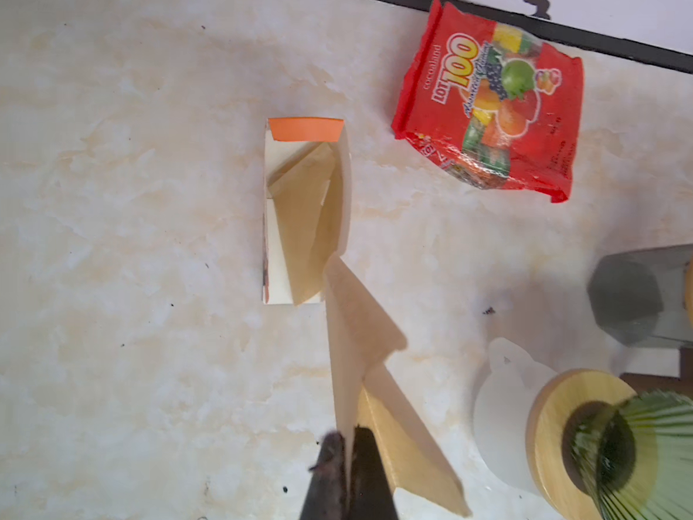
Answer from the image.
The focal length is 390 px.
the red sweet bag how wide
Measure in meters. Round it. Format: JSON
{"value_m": 0.18}
